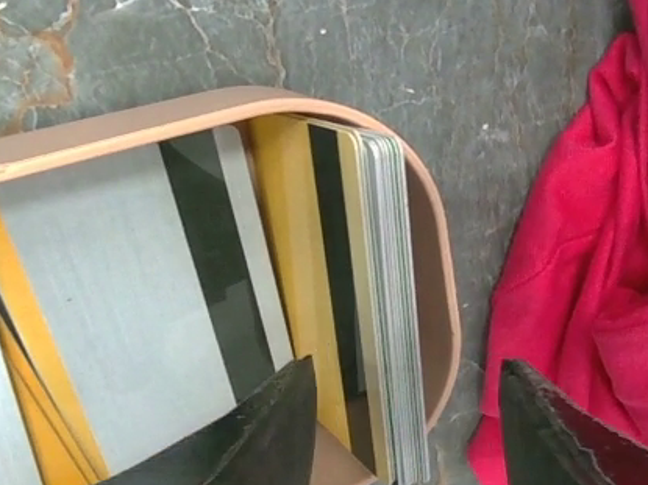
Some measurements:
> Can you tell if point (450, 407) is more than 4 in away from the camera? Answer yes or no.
yes
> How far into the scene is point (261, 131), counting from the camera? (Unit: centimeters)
roughly 16.8 cm
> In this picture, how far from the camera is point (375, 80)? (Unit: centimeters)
roughly 18.8 cm
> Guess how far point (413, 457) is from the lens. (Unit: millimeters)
roughly 157 mm
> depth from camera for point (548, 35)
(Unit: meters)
roughly 0.200 m
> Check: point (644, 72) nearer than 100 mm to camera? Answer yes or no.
no
